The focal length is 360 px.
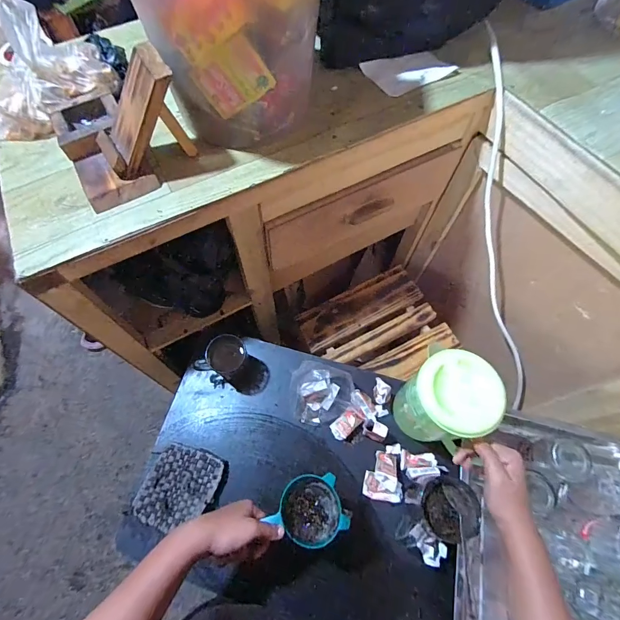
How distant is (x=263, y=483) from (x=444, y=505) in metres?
0.280

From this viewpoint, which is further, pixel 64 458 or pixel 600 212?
pixel 64 458

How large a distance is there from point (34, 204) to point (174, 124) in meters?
0.231

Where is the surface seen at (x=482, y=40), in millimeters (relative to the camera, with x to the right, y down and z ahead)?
(318, -501, 656)

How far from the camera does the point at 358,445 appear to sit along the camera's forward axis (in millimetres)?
644

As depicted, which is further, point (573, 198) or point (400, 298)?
point (400, 298)

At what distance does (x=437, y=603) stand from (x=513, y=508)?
0.685 feet

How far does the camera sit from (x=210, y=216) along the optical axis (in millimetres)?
512

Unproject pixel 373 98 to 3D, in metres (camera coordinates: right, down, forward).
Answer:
(0.105, -0.359, 0.592)

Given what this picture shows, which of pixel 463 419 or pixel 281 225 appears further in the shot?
pixel 281 225

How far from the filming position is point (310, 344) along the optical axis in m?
0.846

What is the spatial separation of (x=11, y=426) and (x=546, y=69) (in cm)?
194.1

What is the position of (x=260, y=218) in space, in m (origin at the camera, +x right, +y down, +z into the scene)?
(-0.083, -0.150, 0.568)

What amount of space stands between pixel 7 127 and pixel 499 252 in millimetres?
938

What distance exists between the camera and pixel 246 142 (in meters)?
0.520

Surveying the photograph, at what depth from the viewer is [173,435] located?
63.6cm

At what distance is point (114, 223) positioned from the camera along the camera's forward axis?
46.7 cm

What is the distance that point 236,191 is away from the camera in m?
0.495

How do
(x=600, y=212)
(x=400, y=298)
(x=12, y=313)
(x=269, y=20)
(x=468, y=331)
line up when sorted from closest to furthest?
(x=269, y=20)
(x=600, y=212)
(x=400, y=298)
(x=468, y=331)
(x=12, y=313)

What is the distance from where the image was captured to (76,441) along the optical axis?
1.312 metres

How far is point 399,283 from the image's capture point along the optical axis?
88.4cm

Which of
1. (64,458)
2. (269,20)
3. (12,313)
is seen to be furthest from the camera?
(12,313)

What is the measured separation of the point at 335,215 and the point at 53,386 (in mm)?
1405
